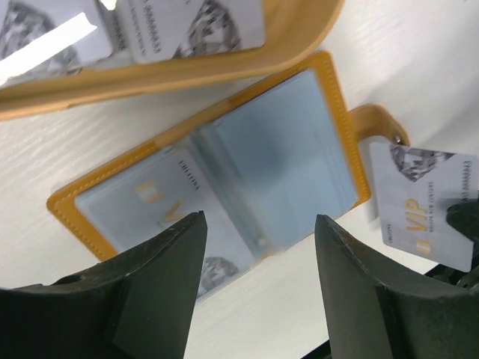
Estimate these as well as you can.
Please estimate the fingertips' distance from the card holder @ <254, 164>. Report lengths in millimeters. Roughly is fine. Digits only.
37
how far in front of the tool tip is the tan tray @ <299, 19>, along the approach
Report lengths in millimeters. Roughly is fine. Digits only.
68
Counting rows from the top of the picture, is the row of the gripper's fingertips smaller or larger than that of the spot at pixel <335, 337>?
smaller
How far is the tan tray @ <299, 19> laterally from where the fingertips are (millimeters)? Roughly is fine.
16 right
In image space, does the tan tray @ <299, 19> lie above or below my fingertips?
above
